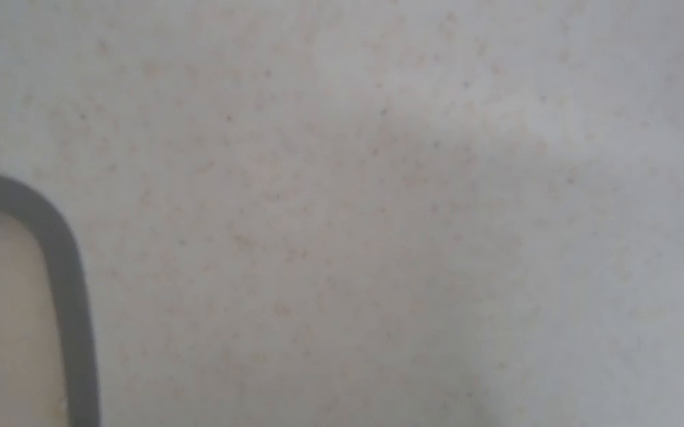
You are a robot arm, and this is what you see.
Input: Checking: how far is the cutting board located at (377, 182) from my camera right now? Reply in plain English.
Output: 3.3 inches.
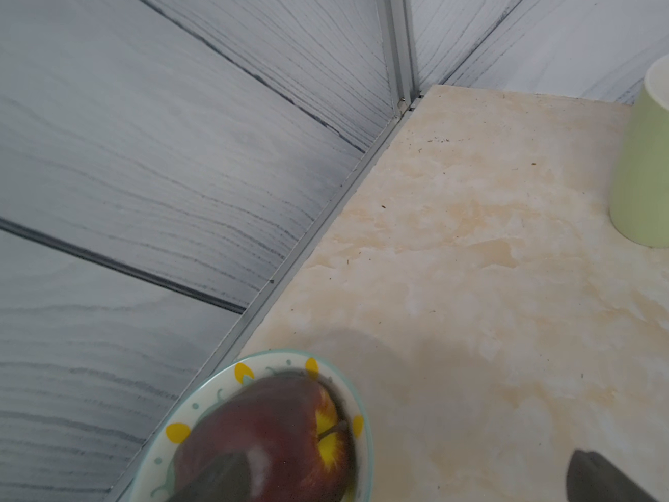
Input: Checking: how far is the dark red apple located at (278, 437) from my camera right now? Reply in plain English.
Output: 5.8 inches.
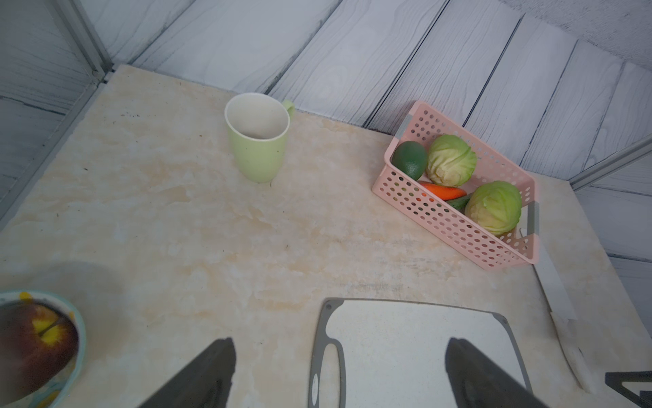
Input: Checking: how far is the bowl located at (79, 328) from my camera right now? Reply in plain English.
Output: 7.9 inches.
